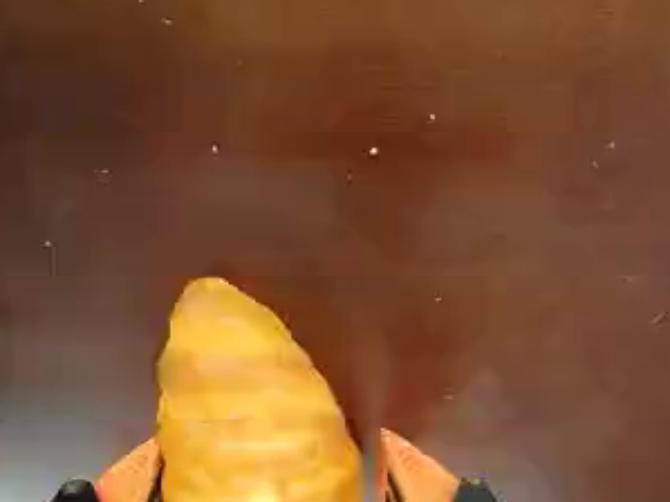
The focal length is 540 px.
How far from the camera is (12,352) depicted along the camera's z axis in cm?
18.2

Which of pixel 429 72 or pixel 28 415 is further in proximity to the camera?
pixel 28 415

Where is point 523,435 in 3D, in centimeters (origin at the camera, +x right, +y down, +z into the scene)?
(6.3, 6.1, 17.7)

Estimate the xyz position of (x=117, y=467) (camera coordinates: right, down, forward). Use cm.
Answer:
(-6.9, 6.7, 15.5)

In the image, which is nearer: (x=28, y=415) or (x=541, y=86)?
(x=541, y=86)

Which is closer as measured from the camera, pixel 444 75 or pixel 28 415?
pixel 444 75

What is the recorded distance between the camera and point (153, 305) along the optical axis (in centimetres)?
17.7

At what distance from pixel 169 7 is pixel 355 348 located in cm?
11.2

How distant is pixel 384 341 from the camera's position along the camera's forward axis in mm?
174

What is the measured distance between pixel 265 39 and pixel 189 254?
6.5cm

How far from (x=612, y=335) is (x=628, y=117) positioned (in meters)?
0.061

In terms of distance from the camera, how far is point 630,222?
165mm

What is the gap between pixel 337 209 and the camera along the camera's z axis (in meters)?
0.168

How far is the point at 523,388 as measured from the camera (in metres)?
0.175

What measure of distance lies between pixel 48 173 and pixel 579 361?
0.178 meters

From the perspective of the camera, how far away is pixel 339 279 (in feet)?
0.563

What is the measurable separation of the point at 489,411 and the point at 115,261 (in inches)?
5.25

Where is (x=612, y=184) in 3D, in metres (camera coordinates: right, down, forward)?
(0.076, -0.017, 0.164)

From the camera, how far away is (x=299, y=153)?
0.546 ft

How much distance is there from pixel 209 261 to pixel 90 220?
0.041 m

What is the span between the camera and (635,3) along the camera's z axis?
0.514 feet
